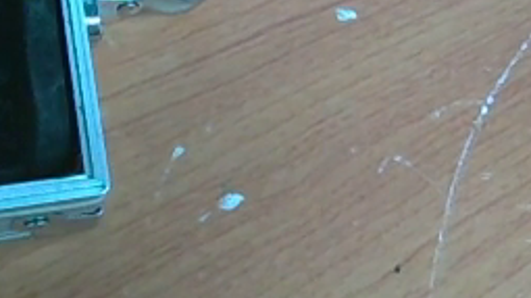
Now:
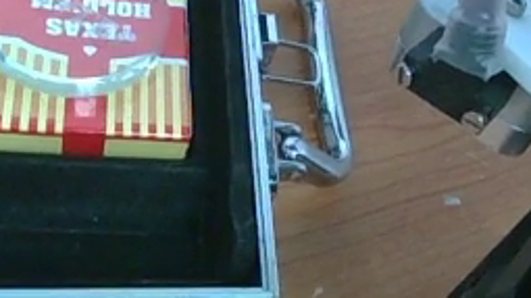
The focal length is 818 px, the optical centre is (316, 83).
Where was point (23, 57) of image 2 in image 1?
out of view
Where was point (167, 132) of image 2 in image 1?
out of view
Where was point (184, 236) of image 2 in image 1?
out of view
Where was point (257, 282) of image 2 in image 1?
[76, 167]
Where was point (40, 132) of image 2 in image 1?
out of view
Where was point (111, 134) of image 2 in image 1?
out of view
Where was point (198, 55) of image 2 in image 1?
out of view
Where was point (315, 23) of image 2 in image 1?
out of view
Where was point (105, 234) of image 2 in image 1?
out of view
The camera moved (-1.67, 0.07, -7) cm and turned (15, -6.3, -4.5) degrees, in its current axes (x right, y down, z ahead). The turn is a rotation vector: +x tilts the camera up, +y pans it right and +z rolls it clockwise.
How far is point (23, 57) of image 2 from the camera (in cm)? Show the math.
Match in image 1: out of view, so can't triangulate
Depth ≈ 25.2 cm
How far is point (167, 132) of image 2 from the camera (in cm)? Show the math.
Match in image 1: out of view, so can't triangulate
Depth ≈ 25.6 cm
